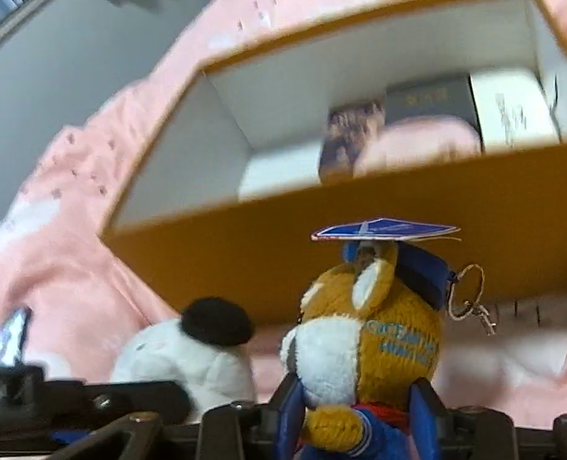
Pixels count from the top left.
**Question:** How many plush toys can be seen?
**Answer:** Two

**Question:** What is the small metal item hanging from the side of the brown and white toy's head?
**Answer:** A ring with a clasp

**Question:** How far does the camera sit from the spot located at (373, 350)? No need to be exact. Reply in plain English.
**Answer:** Approximately 5 inches.

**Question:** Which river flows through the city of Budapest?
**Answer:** The Danube

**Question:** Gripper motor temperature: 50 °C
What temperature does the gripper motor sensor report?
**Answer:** 50 °C

**Question:** What is the distance between the camera and the open orange box located at (490, 217)? No need to be exact. Reply in plain English.
**Answer:** 8 inches from the camera.

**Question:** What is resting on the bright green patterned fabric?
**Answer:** The fabric is pink, not green; an open box and plush toys are on it.

**Question:** Tell me the distance from the viewpoint to point (525, 358). No need to be exact. Reply in plain English.
**Answer:** 9 inches from the camera.

**Question:** From the camera, how far is the dark patterned card box located at (351, 134)? No need to be exact. Reply in plain English.
**Answer:** Maybe 15 inches.

